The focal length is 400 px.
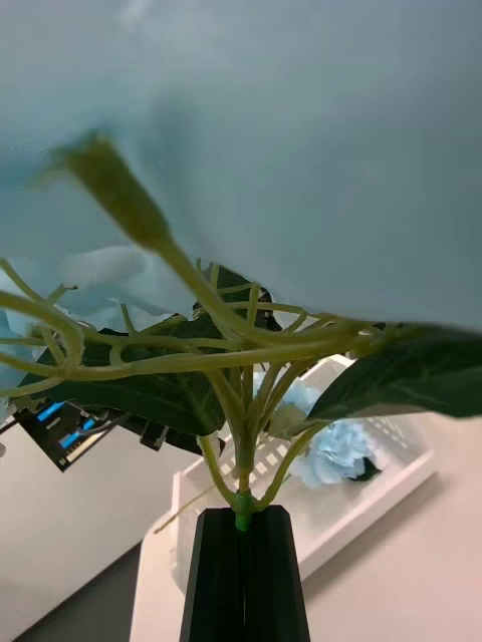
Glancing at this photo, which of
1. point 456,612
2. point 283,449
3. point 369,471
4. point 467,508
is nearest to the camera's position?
point 456,612

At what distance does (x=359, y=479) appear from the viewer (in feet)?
1.818

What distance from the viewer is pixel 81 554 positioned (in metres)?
2.338

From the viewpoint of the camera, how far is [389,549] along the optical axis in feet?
1.479

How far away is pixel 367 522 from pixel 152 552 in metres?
0.499

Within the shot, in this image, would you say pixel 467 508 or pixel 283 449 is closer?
pixel 467 508

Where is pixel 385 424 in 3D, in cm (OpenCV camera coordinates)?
(22.9, 15.7, 60.3)

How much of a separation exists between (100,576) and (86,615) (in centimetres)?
26.6

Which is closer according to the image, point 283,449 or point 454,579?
point 454,579

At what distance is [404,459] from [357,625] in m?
0.211

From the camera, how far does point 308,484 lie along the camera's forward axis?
548 millimetres

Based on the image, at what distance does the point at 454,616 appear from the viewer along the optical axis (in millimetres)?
354

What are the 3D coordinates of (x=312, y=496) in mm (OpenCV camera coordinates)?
(117, 265, 598)

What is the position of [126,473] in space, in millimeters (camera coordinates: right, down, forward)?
(-637, 881, 2280)

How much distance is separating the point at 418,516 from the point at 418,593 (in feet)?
0.292

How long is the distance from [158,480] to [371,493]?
2.067 m

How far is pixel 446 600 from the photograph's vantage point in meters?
0.369

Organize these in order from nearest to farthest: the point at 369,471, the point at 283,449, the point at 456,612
the point at 456,612
the point at 369,471
the point at 283,449

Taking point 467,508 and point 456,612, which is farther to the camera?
point 467,508

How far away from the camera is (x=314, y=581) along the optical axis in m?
0.480

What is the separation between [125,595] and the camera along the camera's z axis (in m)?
2.197

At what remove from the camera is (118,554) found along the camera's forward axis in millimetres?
2456

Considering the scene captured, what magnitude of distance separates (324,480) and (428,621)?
18.9 cm
